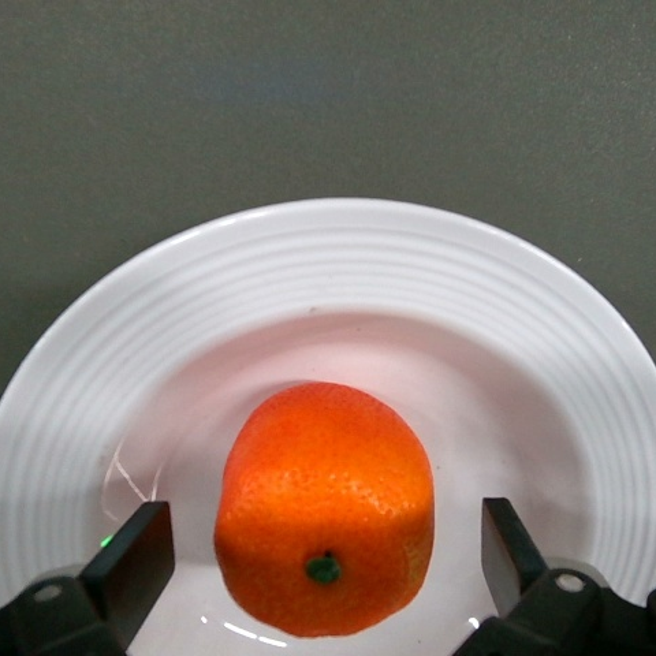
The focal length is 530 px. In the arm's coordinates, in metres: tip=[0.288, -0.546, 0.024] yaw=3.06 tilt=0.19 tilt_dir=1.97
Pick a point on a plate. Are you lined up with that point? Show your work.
Plate: at (532, 395)
Spot straight below the gripper: (328, 534)
Offset right in the picture ≈ 0.065 m
Offset up in the picture ≈ 0.040 m
Picture right, in the arm's axes = (cos(yaw), sin(yaw)) = (cos(3.06), sin(3.06)) = (-0.997, 0.082)
Picture up, in the arm's axes = (-sin(yaw), cos(yaw)) = (-0.082, -0.997)
Move = offset right × picture right + offset up × picture up = 0.065 × (-0.997, 0.082) + 0.040 × (-0.082, -0.997) = (-0.068, -0.035) m
Goal = tip + move = (0.288, -0.546) + (-0.068, -0.035) = (0.220, -0.581) m
Distance to move = √((-0.068)² + (-0.035)²) = 0.076 m
Lined up (within 0.02 m)? 0.076 ≥ 0.02, so no
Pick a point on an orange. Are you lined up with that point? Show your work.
Orange: at (323, 540)
Spot straight below the gripper: (328, 534)
Offset right in the picture ≈ -0.002 m
Offset up in the picture ≈ 0.020 m
Picture right, in the arm's axes = (cos(yaw), sin(yaw)) = (cos(3.06), sin(3.06)) = (-0.997, 0.082)
Picture up, in the arm's axes = (-sin(yaw), cos(yaw)) = (-0.082, -0.997)
Move = offset right × picture right + offset up × picture up = -0.002 × (-0.997, 0.082) + 0.020 × (-0.082, -0.997) = (0.000, -0.020) m
Goal = tip + move = (0.288, -0.546) + (0.000, -0.020) = (0.288, -0.566) m
Distance to move = √(0.000² + (-0.020)²) = 0.02000 m
Lined up (within 0.02 m)? 0.02000 ≥ 0.02, so no
